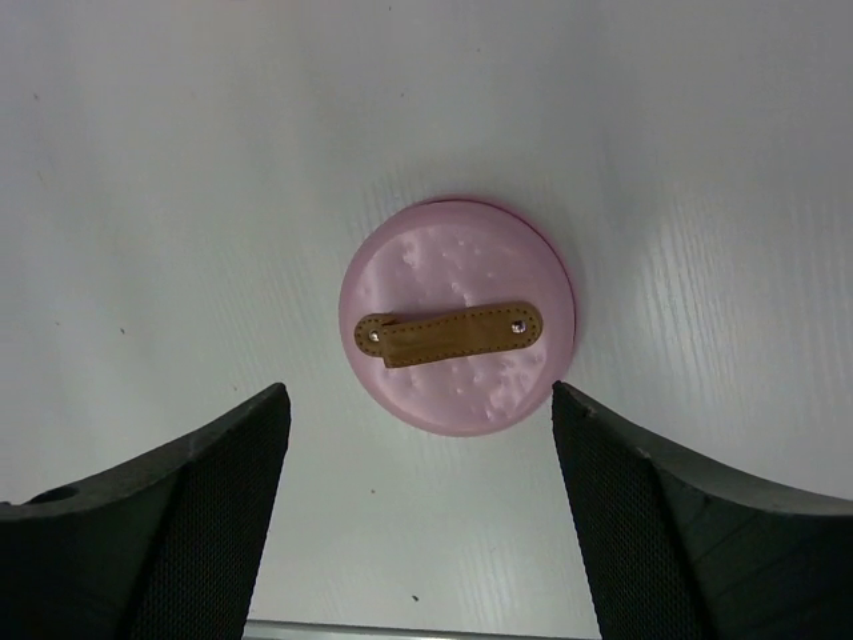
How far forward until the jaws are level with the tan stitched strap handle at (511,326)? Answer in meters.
That'd be 0.056 meters.
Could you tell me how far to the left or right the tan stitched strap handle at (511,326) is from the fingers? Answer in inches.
My estimate is 1.5 inches right.
